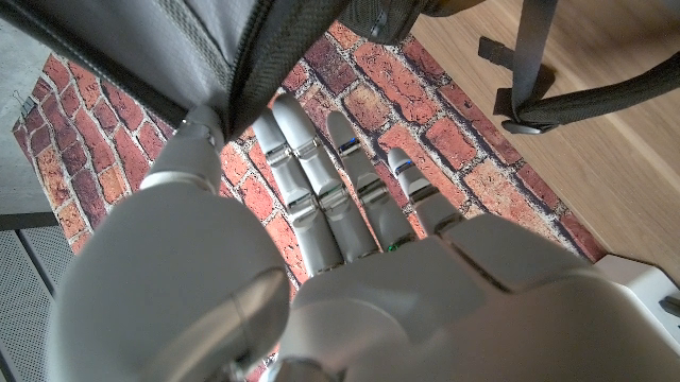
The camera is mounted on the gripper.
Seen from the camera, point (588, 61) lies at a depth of 22.6 centimetres.
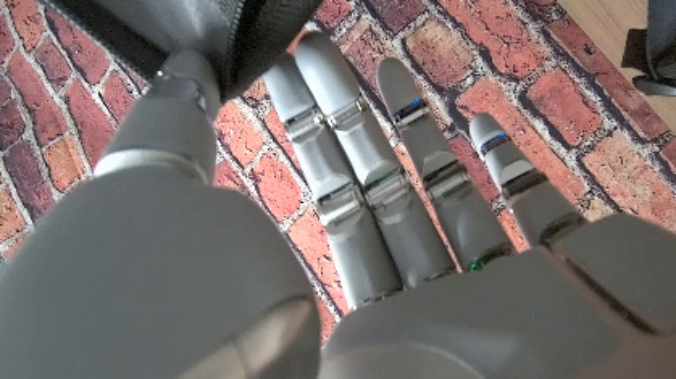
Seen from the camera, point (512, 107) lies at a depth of 41.2 centimetres.
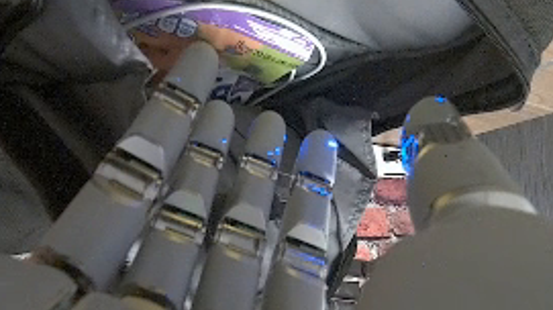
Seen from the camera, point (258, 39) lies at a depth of 32.0 centimetres.
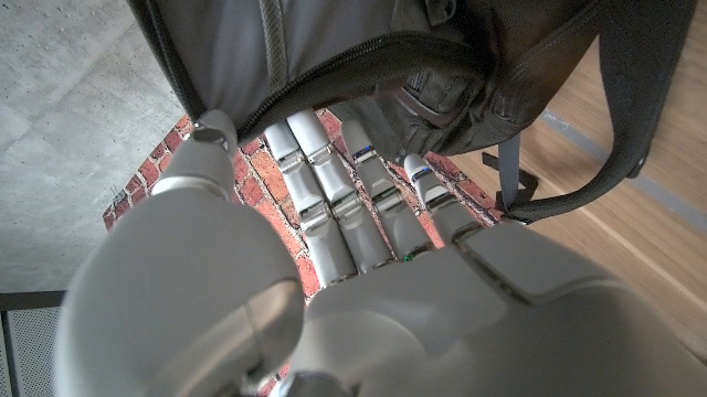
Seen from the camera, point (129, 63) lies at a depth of 79.1 centimetres.
